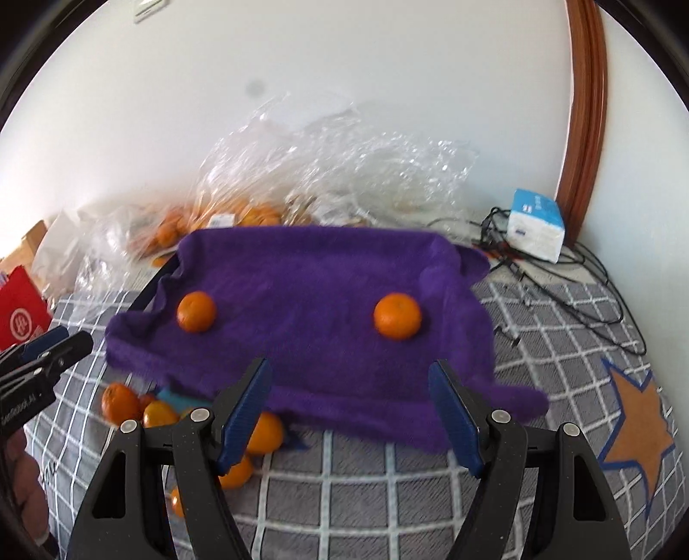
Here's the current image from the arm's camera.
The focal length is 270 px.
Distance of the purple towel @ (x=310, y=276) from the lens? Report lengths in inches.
That's 11.4 in.
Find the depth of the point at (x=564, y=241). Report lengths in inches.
Maybe 14.8 in.
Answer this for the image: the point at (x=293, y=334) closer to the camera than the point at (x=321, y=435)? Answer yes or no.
No
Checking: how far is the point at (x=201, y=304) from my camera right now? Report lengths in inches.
About 8.9 in.
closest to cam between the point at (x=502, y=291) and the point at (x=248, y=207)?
The point at (x=502, y=291) sits closer.
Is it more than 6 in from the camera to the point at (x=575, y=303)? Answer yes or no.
Yes
